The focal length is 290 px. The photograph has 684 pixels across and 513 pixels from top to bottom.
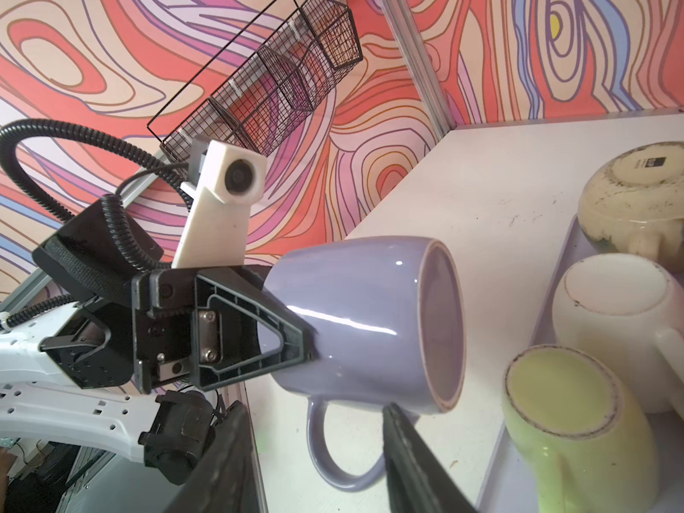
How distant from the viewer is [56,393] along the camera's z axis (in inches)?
12.28

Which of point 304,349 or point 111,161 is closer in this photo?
point 304,349

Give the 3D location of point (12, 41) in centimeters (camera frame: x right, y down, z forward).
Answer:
(-51.8, -31.8, 39.4)

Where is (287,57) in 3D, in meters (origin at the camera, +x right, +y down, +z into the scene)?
(-0.108, -0.363, 0.548)

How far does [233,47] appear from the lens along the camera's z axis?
1.702ft

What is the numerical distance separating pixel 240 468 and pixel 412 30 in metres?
0.80

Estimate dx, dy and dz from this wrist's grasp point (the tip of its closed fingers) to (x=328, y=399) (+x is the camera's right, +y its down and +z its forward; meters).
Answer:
(0.004, 0.014, 0.044)

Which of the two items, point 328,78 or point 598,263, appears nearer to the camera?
point 598,263

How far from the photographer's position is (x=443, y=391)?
0.12 meters

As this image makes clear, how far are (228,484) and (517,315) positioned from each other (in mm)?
362

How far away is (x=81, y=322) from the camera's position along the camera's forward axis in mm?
243

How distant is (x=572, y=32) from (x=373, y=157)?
0.38 m

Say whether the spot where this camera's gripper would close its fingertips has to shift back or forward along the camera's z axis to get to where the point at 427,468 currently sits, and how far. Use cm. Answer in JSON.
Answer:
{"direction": "back", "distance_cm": 2.5}

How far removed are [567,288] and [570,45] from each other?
1.474 feet

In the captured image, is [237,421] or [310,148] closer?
[237,421]

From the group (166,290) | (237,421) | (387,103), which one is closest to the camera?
(237,421)

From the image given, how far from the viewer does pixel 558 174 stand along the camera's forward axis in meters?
0.45

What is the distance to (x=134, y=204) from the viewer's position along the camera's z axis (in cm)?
52.9

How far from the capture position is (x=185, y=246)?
16.8 centimetres

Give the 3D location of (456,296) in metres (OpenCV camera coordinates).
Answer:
(0.055, 0.018, 0.149)

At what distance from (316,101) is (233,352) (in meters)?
0.58

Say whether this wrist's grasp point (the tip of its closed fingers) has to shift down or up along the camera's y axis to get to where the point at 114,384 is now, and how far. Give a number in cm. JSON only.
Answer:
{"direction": "down", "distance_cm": 5.4}

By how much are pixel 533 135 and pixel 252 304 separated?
595mm

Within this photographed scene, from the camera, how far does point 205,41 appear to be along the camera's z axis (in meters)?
0.50

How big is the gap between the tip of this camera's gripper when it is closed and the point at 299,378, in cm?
4.5

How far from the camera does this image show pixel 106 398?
1.086 ft

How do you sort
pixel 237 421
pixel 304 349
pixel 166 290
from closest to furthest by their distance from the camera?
pixel 237 421 < pixel 304 349 < pixel 166 290
